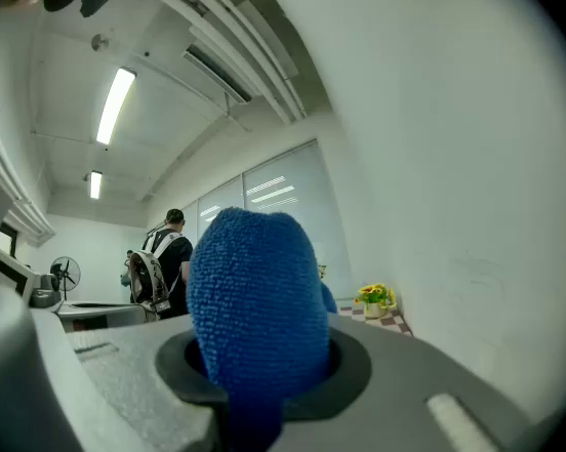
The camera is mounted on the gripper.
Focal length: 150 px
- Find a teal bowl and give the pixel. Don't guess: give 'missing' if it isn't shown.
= missing
- Does the photo show a blue cloth?
= Yep
- Work out how far the surface at [175, 116] is from the surface at [361, 204]. I need it in meters. Digits only.
= 2.84
